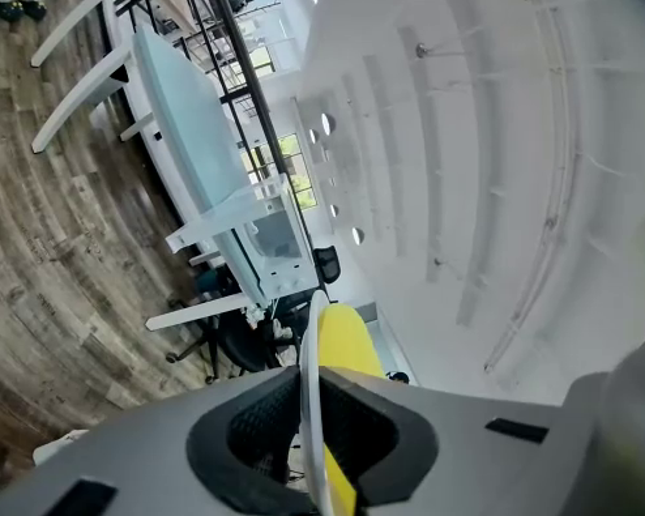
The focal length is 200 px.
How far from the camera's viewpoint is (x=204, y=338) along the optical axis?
1.127 metres

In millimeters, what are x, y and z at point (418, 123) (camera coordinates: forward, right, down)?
(3240, 1846, -2573)

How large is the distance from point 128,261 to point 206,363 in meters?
0.905

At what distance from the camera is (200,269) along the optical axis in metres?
1.552

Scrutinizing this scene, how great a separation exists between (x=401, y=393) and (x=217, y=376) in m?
1.537

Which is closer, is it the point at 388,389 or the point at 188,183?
the point at 388,389

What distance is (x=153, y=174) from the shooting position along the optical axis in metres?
1.169

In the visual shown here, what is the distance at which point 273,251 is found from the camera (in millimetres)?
864

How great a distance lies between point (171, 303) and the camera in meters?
1.067

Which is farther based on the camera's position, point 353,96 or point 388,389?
point 353,96

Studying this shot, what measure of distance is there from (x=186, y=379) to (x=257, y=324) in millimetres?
634

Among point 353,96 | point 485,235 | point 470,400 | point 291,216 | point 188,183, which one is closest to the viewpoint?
point 470,400

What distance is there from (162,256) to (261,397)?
1514 mm

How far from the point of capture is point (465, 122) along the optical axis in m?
2.316

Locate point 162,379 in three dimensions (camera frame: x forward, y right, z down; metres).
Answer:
(0.785, -0.892, 0.674)

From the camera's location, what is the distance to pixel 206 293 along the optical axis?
4.794 feet

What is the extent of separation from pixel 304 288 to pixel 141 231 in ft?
3.701

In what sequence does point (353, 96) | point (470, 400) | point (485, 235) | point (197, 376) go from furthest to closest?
1. point (353, 96)
2. point (485, 235)
3. point (197, 376)
4. point (470, 400)

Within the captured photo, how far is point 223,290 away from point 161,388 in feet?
2.744

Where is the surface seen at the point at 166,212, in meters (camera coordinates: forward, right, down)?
(1.274, -1.210, -0.381)

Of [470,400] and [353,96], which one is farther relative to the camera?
[353,96]

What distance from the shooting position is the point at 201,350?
121.2 cm

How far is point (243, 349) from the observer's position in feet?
3.452
